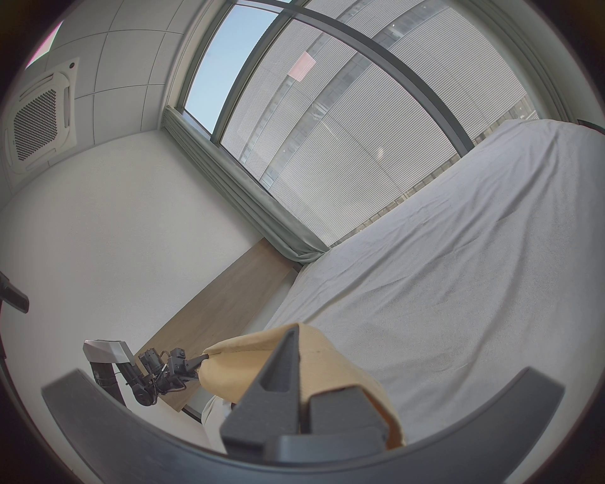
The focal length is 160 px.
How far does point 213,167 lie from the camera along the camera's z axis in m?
1.364

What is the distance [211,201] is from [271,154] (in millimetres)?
731

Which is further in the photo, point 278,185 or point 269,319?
point 278,185

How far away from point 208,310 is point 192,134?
1.665 metres

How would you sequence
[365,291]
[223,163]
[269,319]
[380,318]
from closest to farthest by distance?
[380,318]
[365,291]
[269,319]
[223,163]

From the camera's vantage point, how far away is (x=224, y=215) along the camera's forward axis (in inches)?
57.58

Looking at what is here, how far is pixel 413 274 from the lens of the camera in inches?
17.04

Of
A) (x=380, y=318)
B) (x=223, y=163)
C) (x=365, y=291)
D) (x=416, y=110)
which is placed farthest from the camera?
(x=223, y=163)

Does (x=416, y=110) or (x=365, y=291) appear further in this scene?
(x=416, y=110)

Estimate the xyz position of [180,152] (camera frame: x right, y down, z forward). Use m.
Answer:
(-1.409, -1.029, 1.458)

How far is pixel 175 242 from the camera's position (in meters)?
1.060

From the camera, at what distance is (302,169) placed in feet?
4.213

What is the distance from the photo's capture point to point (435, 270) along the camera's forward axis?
14.49 inches

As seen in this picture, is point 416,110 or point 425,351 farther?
point 416,110

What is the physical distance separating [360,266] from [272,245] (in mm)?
957

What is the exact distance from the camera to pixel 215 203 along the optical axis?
4.794ft

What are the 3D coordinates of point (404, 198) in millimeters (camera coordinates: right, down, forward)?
(744, -314, 1048)

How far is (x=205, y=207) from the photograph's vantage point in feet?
4.495

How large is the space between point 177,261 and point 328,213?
1248 millimetres

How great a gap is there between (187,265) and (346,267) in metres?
1.093

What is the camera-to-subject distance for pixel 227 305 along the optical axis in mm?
1022

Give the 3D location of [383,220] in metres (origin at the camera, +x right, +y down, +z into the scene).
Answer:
(0.518, -0.142, 0.982)

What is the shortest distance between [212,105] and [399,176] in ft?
6.401
